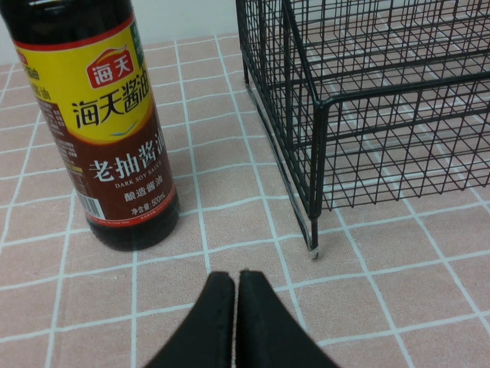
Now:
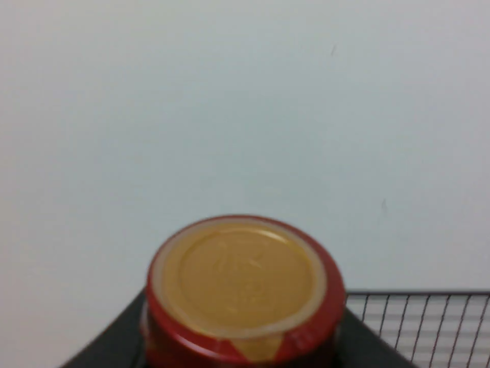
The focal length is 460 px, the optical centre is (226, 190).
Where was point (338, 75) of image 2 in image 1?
out of view
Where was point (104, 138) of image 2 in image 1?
out of view
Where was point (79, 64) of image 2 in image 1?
out of view
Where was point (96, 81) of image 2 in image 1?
out of view
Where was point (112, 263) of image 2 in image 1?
out of view
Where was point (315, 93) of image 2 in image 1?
out of view
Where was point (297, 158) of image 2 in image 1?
out of view
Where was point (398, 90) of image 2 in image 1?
out of view
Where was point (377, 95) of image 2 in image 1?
out of view
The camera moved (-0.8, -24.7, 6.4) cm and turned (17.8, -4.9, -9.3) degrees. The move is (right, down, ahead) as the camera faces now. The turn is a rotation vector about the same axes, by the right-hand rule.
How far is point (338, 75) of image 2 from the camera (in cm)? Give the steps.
Match in image 1: out of view, so can't triangulate
Depth by eye ≈ 35.3 cm
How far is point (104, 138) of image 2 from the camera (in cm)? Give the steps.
Match in image 1: out of view, so can't triangulate
Depth by eye ≈ 37.2 cm
